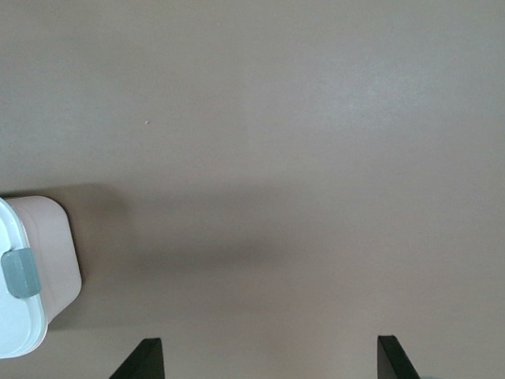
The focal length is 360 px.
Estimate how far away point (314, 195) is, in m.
0.596
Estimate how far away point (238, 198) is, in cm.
60.0
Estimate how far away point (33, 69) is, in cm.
56.6
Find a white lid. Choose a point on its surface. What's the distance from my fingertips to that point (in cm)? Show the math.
Where the fingertips would meet: at (271, 343), depth ≈ 16.4 cm
White lid: at (18, 317), depth ≈ 48.7 cm
Ahead = object depth − fingertip depth = 48.7 − 16.4 = 32.3 cm
Right of the fingertips ≈ -36.4 cm
Down from the fingertips ≈ 8.4 cm
Straight-line distance = √(ahead² + right² + down²) = √(32.3² + (-36.4)² + 8.4²) = 49.4 cm
